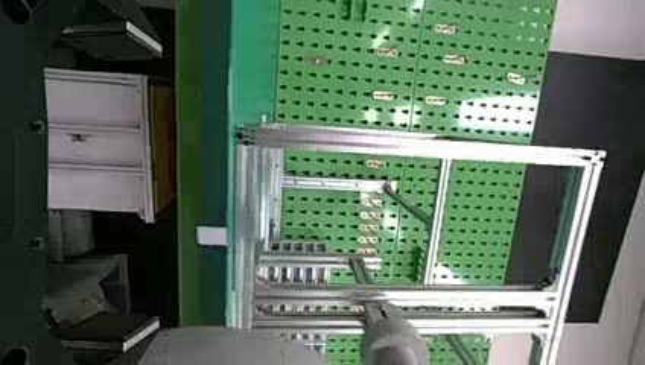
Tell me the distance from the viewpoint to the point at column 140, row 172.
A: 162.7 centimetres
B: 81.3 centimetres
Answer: B
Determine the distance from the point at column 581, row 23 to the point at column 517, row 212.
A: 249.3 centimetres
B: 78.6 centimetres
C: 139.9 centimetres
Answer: B
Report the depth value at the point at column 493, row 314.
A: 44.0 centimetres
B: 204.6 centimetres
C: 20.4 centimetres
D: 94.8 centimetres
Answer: A
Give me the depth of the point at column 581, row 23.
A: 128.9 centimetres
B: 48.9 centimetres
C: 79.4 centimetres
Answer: A
